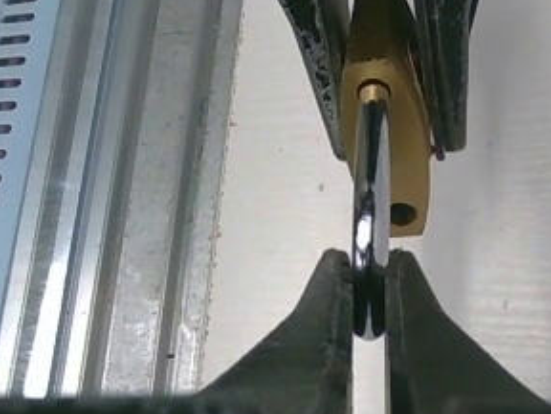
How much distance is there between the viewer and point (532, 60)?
0.878 ft

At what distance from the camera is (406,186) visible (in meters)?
0.161

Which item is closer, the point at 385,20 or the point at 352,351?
the point at 352,351

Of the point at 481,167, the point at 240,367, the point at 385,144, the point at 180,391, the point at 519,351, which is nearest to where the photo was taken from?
the point at 240,367

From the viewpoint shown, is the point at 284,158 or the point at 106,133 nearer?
the point at 284,158

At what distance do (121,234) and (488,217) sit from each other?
5.78 inches

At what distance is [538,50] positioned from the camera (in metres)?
0.268

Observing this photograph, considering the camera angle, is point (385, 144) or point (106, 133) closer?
point (385, 144)

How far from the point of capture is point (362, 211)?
5.23 inches

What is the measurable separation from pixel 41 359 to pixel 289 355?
23.7cm

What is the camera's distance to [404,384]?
8.3 cm

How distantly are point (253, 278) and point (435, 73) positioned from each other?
0.142 m

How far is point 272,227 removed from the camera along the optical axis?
286 mm

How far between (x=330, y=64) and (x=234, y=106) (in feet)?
0.489

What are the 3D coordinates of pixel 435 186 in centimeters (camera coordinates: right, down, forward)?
(5.9, -0.7, 26.9)

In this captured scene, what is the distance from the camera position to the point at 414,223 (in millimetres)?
169

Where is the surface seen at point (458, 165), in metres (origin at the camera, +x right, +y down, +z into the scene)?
(0.067, -0.015, 0.268)

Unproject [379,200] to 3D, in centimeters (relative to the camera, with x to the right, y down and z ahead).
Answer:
(1.9, -0.1, 13.5)

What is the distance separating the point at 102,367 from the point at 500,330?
15.2cm

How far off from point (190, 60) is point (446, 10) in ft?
0.620

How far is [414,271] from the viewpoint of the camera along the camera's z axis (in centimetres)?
12.9

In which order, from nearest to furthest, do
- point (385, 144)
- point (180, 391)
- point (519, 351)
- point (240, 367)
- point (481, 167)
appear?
point (240, 367) < point (385, 144) < point (519, 351) < point (481, 167) < point (180, 391)

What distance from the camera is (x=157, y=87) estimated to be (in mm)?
324
